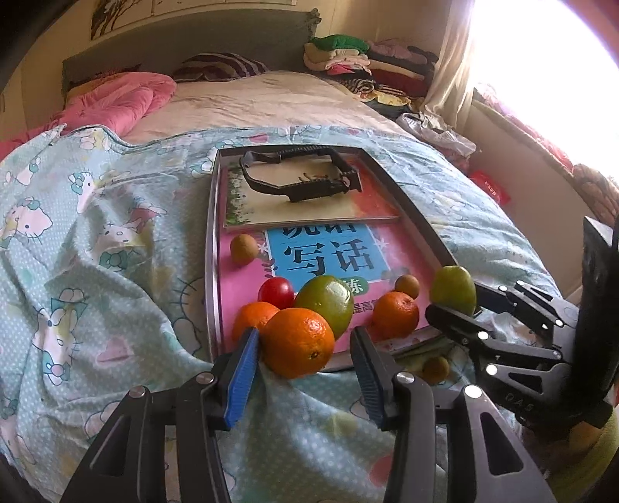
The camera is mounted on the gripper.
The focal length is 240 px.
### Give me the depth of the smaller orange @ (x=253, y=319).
5.3 inches.

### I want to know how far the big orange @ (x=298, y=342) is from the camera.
4.5 inches.

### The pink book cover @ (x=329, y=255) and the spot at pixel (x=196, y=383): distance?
6.9 inches.

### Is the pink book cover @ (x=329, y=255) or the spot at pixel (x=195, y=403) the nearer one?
The spot at pixel (x=195, y=403).

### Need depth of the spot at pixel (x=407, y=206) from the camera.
10.5 inches.

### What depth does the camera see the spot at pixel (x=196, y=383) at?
2.9 inches.

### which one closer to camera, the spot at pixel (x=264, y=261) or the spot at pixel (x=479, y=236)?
The spot at pixel (x=264, y=261).

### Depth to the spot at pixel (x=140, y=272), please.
7.1 inches.

